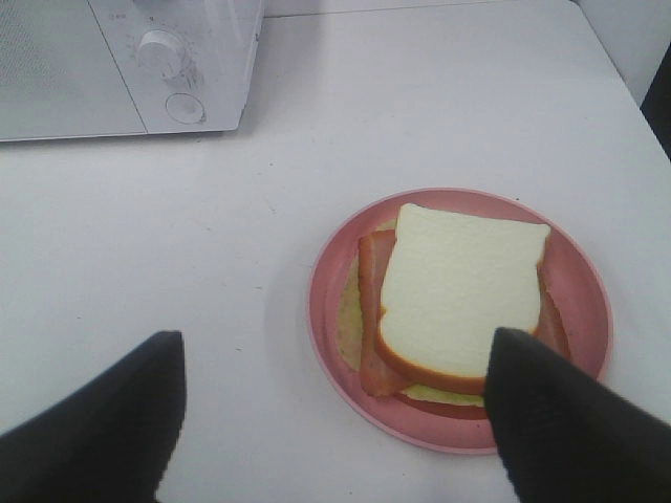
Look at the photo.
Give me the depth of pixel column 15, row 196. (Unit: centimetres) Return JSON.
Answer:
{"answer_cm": 51.1}
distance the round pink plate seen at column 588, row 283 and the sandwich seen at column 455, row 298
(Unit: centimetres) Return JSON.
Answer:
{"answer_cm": 10.9}
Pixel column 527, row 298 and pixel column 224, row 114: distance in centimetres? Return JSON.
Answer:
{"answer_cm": 32.9}
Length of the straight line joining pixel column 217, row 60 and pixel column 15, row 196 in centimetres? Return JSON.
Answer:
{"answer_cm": 24.1}
